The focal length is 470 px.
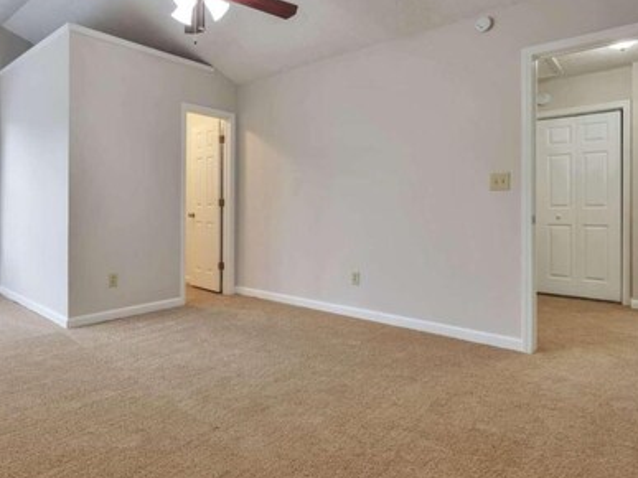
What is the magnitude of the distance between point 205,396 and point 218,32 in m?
3.43

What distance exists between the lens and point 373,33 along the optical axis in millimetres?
3968

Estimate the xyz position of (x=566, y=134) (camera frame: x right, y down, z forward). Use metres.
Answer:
(2.76, -1.21, 5.62)

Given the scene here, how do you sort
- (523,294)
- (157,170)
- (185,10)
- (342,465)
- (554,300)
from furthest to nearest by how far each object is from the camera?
(554,300) → (157,170) → (523,294) → (185,10) → (342,465)

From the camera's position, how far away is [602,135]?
212 inches

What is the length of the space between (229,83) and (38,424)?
158 inches

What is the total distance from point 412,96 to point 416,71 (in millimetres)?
200

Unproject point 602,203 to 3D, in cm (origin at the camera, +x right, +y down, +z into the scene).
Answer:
(300, -41, 543)

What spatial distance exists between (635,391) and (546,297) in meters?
2.88

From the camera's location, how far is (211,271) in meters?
5.46

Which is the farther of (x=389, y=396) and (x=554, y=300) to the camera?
(x=554, y=300)

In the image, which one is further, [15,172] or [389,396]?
[15,172]

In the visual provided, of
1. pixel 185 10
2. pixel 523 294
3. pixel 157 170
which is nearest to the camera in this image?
pixel 185 10

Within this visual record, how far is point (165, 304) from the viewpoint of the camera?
4.51 meters

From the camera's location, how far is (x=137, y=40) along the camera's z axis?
4749 millimetres

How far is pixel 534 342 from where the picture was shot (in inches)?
141

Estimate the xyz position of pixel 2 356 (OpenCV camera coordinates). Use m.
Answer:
(-2.15, 0.80, 3.02)

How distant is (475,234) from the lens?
12.3 ft

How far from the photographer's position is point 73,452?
6.32 feet

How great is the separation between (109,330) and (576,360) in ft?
11.3

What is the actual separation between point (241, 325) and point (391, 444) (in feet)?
6.95

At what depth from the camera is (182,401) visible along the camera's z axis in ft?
8.12
